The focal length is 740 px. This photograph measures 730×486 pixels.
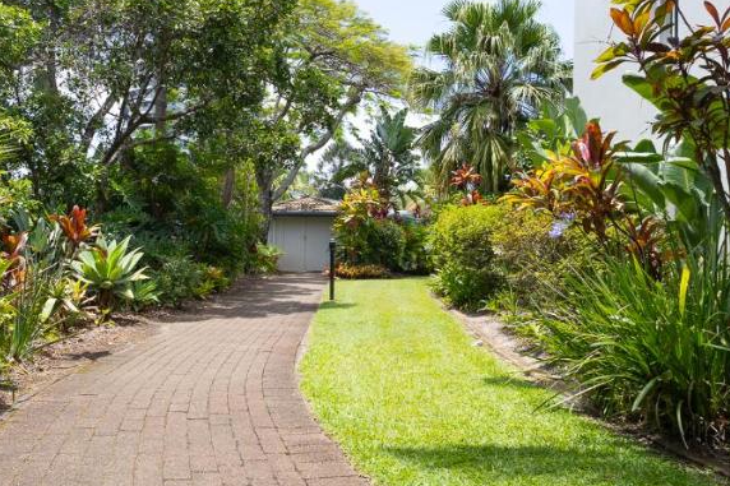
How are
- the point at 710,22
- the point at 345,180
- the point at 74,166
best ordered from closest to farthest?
the point at 710,22 → the point at 74,166 → the point at 345,180

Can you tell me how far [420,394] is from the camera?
6.54 m

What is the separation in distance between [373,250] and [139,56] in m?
12.8

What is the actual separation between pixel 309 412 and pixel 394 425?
2.87ft

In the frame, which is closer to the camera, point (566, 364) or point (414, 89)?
point (566, 364)

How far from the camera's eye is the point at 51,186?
13726 millimetres

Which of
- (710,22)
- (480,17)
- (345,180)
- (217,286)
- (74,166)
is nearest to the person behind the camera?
(710,22)

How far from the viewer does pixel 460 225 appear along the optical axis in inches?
546

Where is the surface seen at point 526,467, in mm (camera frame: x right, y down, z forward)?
(930, 1330, 4538)

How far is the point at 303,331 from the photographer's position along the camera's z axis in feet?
37.4

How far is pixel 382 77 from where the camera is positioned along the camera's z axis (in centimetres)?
2900

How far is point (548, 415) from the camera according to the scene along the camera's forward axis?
5.81 metres

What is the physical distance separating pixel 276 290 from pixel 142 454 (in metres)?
14.9

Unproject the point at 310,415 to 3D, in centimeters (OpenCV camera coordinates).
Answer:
(-46, 139, 600)

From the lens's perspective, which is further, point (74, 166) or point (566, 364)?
point (74, 166)

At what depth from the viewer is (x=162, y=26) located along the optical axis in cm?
1412

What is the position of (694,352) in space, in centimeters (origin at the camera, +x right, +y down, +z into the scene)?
(209, 71, 507)

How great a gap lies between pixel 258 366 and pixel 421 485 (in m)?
4.20

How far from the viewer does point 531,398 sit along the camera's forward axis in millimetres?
6311

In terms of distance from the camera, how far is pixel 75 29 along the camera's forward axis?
15.0m

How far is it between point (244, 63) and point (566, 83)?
44.4 feet

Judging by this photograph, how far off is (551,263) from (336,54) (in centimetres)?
2036
